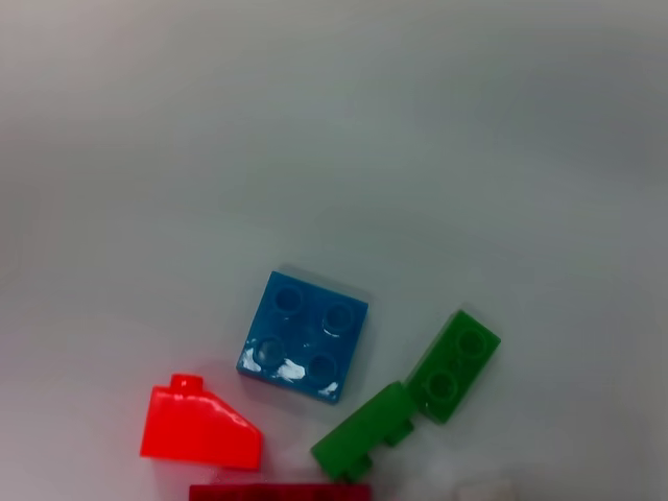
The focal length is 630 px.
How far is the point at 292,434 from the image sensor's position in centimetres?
18.7

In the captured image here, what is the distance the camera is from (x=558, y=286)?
8.05 inches

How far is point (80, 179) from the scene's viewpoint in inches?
7.98

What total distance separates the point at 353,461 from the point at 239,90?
12.6 cm

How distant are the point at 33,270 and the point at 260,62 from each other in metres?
0.100

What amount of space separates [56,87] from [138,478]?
0.420ft

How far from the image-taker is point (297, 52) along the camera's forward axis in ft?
0.727

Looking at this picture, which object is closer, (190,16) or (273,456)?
(273,456)

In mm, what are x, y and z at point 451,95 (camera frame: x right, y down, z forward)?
(39, -55, 221)

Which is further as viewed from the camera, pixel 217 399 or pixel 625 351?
pixel 625 351

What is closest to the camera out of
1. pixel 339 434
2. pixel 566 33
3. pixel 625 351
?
pixel 339 434

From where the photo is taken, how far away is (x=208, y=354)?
0.624 ft

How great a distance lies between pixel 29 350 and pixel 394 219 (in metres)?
0.117

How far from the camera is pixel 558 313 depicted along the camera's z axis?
7.95 inches

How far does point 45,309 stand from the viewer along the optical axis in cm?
19.0

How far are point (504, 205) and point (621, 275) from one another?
0.043m

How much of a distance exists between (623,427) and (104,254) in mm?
167

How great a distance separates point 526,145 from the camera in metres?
0.218

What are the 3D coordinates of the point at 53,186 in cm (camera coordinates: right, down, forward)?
(-9.0, -2.1, 20.1)

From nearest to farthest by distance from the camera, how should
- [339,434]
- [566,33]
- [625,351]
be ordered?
[339,434]
[625,351]
[566,33]

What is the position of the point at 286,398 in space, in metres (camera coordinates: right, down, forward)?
(-0.016, 0.043, 0.189)

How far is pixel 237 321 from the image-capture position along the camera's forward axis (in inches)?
7.62
